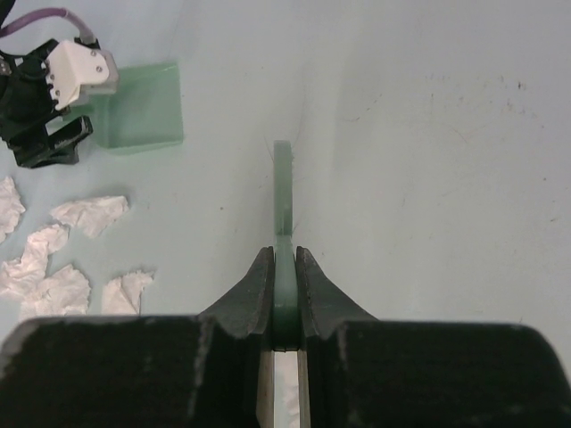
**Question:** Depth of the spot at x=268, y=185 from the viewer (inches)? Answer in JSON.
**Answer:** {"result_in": 17.7}

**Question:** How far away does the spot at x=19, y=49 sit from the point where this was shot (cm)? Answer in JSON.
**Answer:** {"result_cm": 60.0}

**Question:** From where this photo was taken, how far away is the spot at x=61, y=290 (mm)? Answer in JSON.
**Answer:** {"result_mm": 455}

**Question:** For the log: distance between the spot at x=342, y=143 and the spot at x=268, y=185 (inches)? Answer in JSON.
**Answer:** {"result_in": 4.3}

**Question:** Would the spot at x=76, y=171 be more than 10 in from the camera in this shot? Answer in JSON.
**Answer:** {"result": true}

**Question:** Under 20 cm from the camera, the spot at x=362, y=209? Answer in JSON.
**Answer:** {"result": false}

